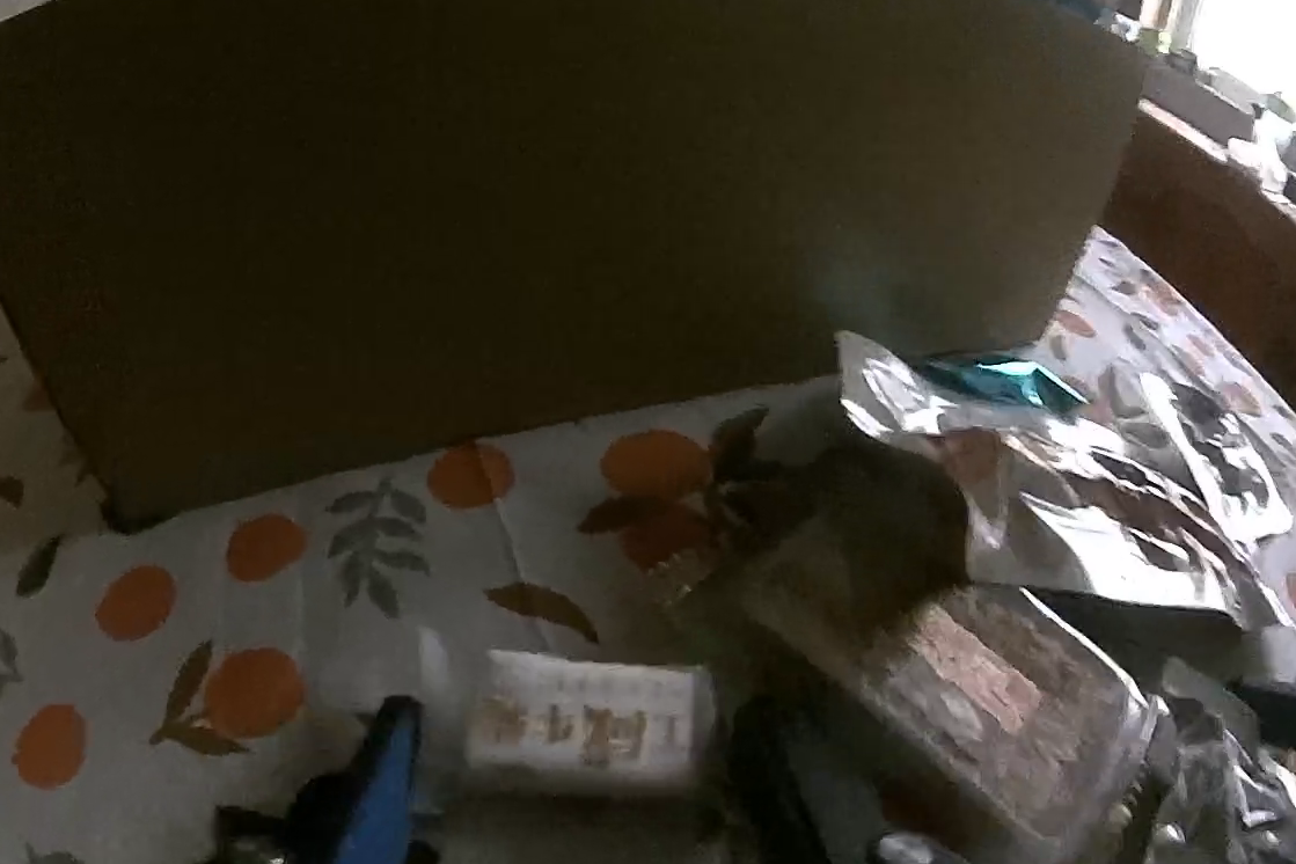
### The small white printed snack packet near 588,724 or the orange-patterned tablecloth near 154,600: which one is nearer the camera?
The small white printed snack packet.

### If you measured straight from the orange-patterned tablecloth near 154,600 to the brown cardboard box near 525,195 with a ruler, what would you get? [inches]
About 4.7 inches.

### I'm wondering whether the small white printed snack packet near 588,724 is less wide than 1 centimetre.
No.

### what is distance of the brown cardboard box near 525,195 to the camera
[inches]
About 4.9 inches.

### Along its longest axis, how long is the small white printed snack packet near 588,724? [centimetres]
About 4.1 centimetres.

